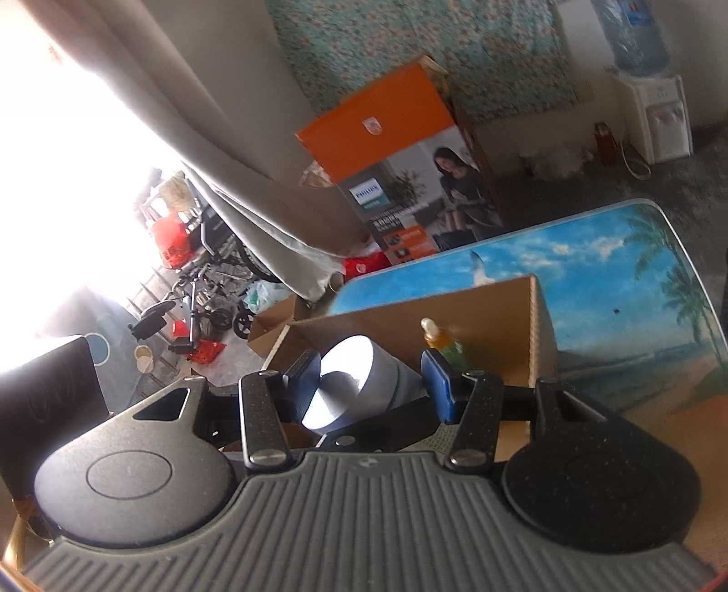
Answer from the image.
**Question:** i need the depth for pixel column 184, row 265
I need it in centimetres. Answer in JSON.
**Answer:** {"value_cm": 185.2}

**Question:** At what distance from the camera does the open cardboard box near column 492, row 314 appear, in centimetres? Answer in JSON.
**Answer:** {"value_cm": 31.7}

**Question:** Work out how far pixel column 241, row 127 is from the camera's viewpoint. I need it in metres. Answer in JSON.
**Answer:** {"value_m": 1.256}

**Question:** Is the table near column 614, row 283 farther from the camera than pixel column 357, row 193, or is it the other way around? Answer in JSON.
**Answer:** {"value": "pixel column 357, row 193"}

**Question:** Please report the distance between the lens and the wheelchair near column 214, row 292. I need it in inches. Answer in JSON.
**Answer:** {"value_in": 72.1}

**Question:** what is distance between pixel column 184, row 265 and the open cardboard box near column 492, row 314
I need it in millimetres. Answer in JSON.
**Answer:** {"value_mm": 1972}

